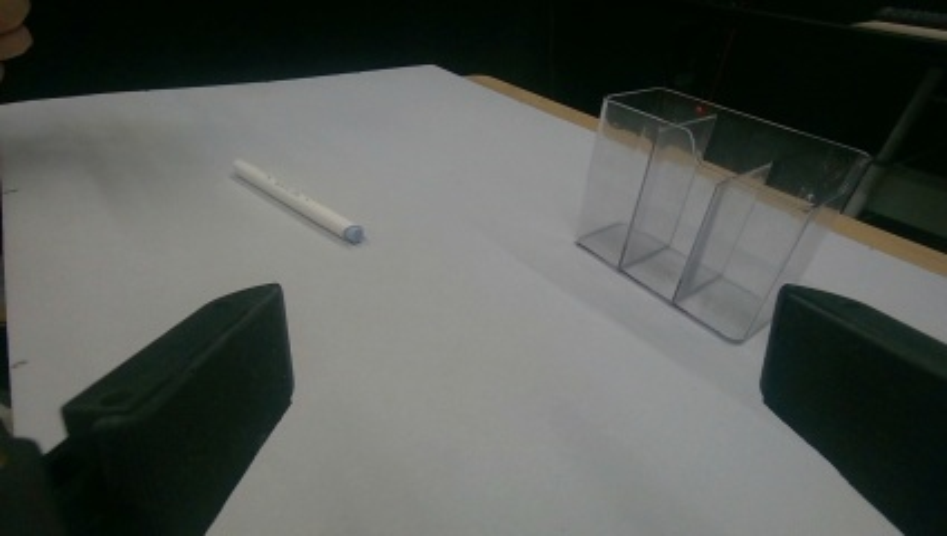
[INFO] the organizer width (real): 12.7 cm
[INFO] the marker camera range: 32.5 cm
